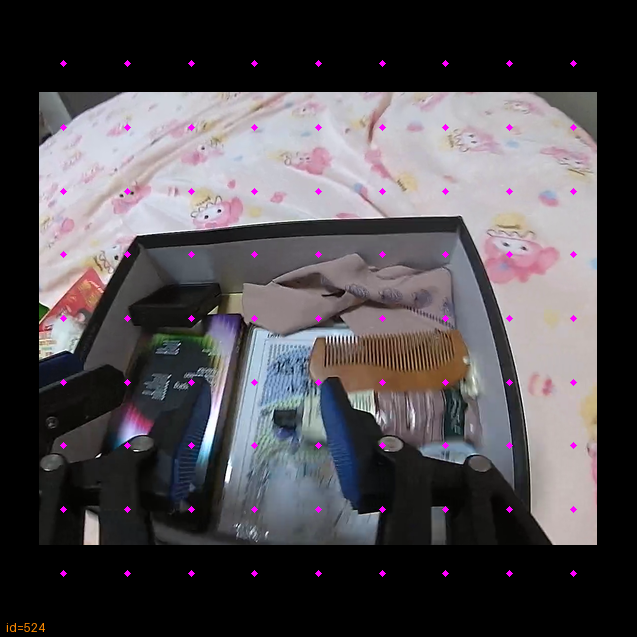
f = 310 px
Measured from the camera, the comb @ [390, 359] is 22.4 cm away.
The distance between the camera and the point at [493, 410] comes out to 17.0 cm.
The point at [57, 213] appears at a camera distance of 46.9 cm.
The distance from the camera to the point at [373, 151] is 39.0 cm.
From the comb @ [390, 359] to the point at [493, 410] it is 8.5 cm.
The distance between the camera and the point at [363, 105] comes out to 49.7 cm.
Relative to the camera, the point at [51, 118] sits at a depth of 142.0 cm.
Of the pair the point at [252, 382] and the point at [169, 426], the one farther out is the point at [252, 382].
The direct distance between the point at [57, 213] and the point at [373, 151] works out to 64.2 cm.
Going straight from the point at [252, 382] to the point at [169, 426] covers 15.2 cm.
